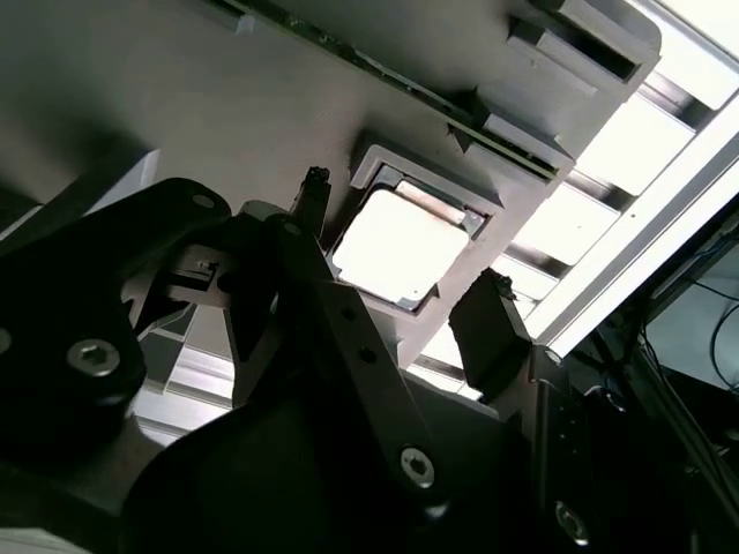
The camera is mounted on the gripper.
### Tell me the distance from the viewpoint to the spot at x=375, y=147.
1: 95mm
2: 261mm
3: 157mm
3

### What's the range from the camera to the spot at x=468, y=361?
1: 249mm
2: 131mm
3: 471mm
2

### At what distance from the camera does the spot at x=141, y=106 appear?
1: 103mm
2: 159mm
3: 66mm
2

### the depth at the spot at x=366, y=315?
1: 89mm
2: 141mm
1

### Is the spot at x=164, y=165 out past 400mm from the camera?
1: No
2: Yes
1

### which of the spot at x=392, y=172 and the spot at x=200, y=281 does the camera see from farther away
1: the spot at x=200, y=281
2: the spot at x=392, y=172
2

